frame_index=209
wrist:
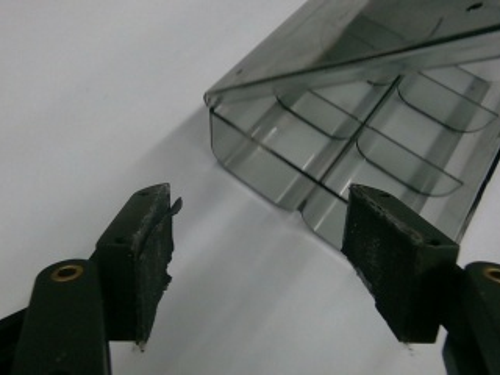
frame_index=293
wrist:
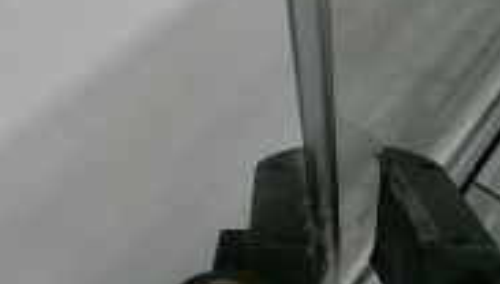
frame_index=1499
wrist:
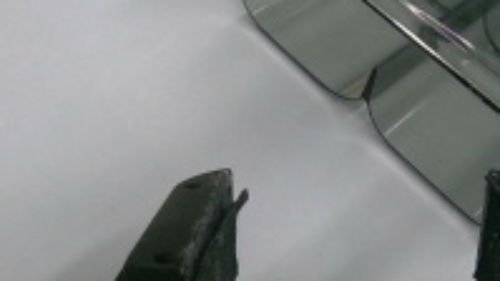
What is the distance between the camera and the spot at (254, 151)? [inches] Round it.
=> ~7 in
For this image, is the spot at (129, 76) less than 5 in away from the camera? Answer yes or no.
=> No
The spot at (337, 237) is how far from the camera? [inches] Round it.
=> ~6 in
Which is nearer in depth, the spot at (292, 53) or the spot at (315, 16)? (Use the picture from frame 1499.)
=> The spot at (315, 16)
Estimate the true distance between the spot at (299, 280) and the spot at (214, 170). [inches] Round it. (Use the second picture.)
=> ~4 in
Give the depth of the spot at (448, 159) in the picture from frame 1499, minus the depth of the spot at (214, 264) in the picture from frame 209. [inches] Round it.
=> -1 in
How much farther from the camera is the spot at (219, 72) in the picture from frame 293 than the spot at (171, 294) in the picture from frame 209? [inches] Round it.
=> 2 in
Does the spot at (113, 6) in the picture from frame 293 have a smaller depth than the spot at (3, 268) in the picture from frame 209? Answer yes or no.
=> No
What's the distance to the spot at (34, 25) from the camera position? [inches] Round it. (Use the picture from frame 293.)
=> ~9 in
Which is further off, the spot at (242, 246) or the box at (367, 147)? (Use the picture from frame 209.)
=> The box at (367, 147)
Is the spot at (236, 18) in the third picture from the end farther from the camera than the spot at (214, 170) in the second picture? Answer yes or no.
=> Yes
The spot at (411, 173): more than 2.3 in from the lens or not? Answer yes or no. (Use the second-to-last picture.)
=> Yes
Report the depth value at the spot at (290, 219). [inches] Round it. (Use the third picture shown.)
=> ~6 in
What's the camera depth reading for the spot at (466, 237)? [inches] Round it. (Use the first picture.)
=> ~8 in
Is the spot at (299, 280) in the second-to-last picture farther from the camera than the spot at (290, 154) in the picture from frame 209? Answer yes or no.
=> No
